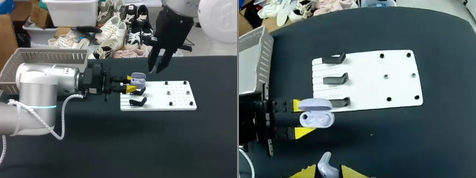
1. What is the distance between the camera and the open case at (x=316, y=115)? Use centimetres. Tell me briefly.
Close to 18.8 centimeters.
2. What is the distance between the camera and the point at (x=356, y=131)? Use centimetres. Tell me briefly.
Close to 35.2 centimeters.
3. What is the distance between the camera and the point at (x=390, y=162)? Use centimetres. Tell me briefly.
Close to 33.1 centimeters.
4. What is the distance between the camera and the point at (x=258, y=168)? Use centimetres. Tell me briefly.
Close to 33.5 centimeters.
